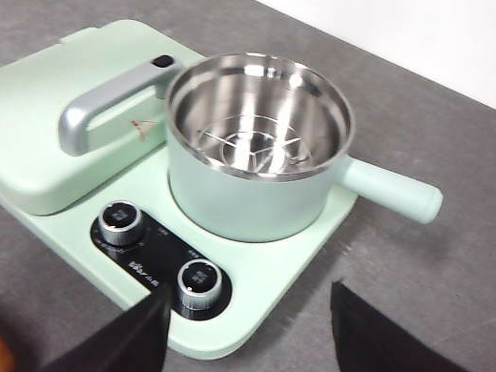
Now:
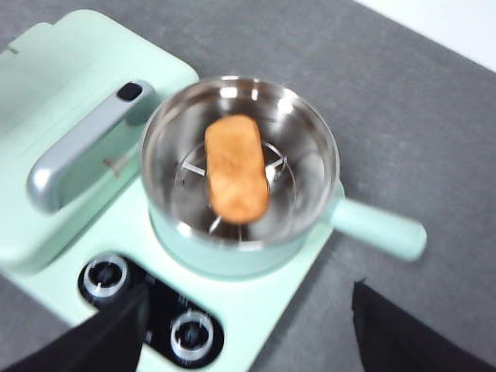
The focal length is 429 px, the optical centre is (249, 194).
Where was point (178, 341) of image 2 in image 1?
[185, 280]
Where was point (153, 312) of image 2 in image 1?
[162, 260]
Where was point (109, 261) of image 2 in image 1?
[125, 203]
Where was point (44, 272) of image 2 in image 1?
[59, 215]
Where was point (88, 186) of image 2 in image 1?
[114, 140]
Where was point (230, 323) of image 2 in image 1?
[239, 280]
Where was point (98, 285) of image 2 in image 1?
[112, 227]
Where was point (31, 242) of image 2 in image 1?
[53, 178]
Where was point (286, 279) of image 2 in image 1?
[300, 246]
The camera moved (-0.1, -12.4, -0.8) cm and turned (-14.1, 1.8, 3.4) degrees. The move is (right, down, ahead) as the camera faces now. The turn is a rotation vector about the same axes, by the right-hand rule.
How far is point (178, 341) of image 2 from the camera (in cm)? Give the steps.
Same point in image 1: (185, 280)
Lens distortion: small
Without the rotation = (185, 280) rotated by (14.1, -1.8, -3.4) degrees = (175, 177)
Disparity in y = 177 − 341 = -164 px
Pixels from centre = 177 − 194 = -17 px
Depth = (focal length × move down − pixels from centre × move ahead) / disparity = (429 × (-12.4) − (-17) × (-0.8)) / (-164) = (-5319.6 − 13.6) / (-164) = -5333.2 / (-164) = 32.5 cm
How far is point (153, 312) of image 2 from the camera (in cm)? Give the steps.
Same point in image 1: (162, 260)
Lens distortion: small
Without the rotation = (162, 260) rotated by (14.1, -1.8, -3.4) degrees = (150, 159)
Disparity in y = 159 − 312 = -153 px
Pixels from centre = 159 − 194 = -35 px
Depth = (focal length × move down − pixels from centre × move ahead) / disparity = (429 × (-12.4) − (-35) × (-0.8)) / (-153) = (-5319.6 − 28) / (-153) = -5347.6 / (-153) = 35.0 cm
